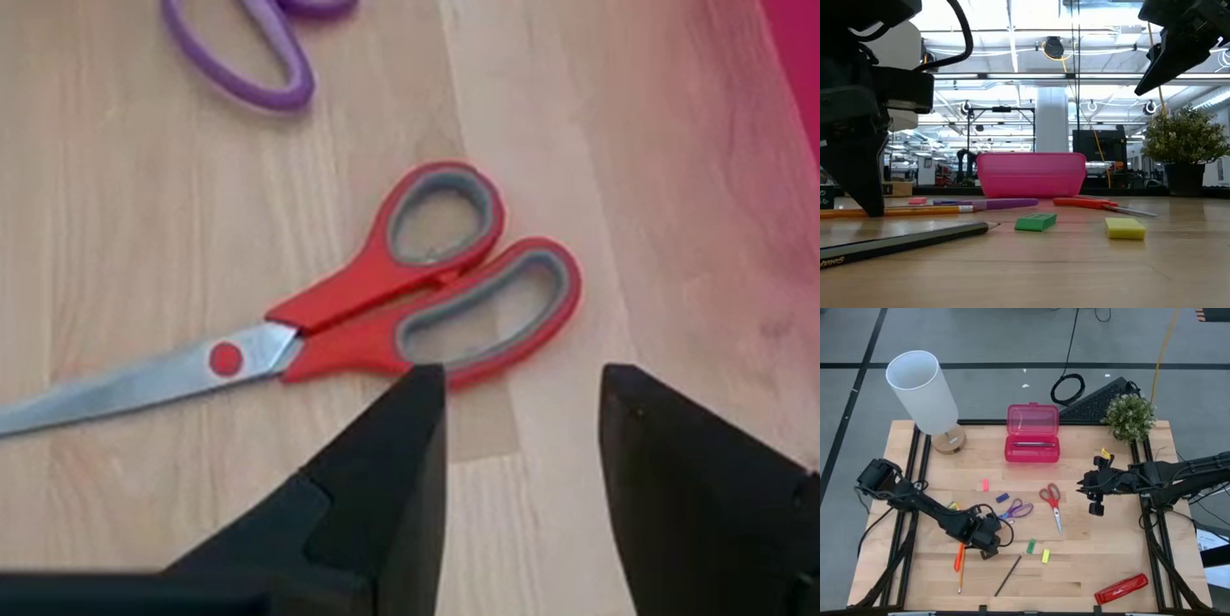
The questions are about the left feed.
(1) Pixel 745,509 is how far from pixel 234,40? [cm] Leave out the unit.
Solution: 28.2
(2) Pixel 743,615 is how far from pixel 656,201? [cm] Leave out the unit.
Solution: 25.4
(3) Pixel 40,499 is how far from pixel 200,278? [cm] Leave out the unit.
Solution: 7.9
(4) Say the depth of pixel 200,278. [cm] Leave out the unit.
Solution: 27.6
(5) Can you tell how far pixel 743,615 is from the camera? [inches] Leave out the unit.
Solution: 2.7
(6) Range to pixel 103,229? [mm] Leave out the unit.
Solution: 278
